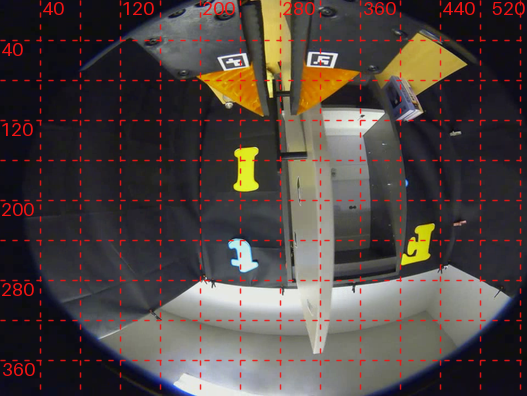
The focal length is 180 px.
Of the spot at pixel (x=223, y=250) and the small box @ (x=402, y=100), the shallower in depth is the small box @ (x=402, y=100).
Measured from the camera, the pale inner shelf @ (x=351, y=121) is 52.1cm away.
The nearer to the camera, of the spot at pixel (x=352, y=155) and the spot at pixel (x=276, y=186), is the spot at pixel (x=352, y=155).
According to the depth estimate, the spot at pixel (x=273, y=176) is 101.3cm from the camera.
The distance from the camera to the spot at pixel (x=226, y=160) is 106.9cm.
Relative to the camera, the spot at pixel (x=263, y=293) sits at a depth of 112.5cm.
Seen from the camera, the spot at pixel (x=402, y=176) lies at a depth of 38.6cm.
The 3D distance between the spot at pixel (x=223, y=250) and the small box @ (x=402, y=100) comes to 134.8cm.
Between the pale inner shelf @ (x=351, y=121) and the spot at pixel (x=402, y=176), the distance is 28.8cm.
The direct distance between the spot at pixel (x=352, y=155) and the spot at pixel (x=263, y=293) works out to 115.9cm.
